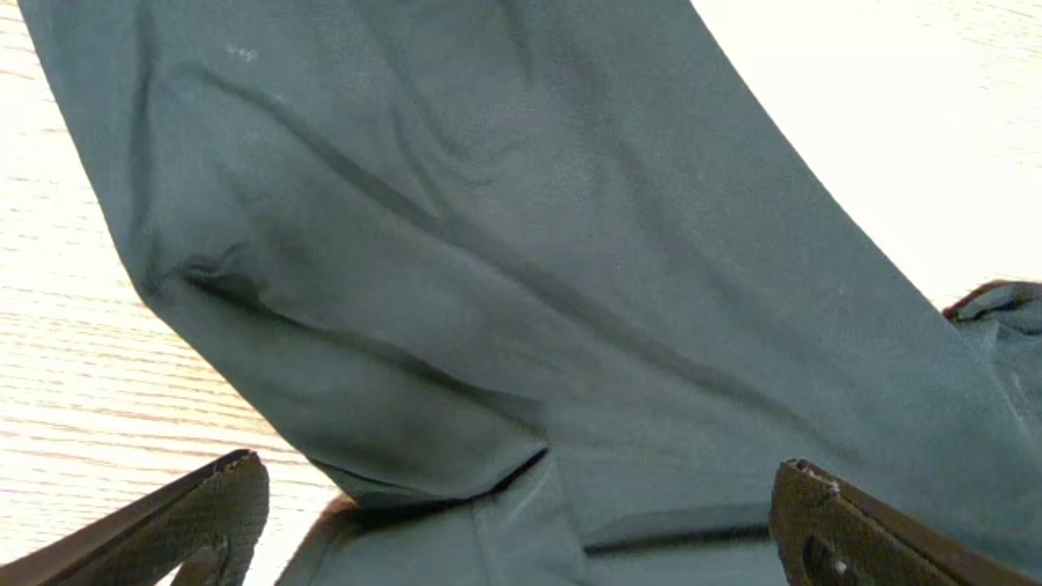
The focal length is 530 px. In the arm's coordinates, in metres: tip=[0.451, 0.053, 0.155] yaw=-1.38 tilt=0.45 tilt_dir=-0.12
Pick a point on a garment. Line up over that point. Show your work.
Garment: pixel (482, 230)
Where the gripper would land: (472, 354)
Offset right in the image: about 0.004 m
Offset up in the image: about 0.059 m
Image right, in the arm's axes = (cos(yaw), sin(yaw)) = (cos(-1.38), sin(-1.38)) = (0.190, -0.982)
Image up, in the arm's axes = (-sin(yaw), cos(yaw)) = (0.982, 0.190)
Move = offset right * image right + offset up * image up = 0.004 * (0.190, -0.982) + 0.059 * (0.982, 0.190) = (0.059, 0.007) m
Target = tip + move = (0.451, 0.053) + (0.059, 0.007) = (0.510, 0.060) m
Length of the move = sqrt(0.059^2 + 0.007^2) = 0.059 m
Lined up to begin with (within 0.02 m)? 0.059 >= 0.02, so no
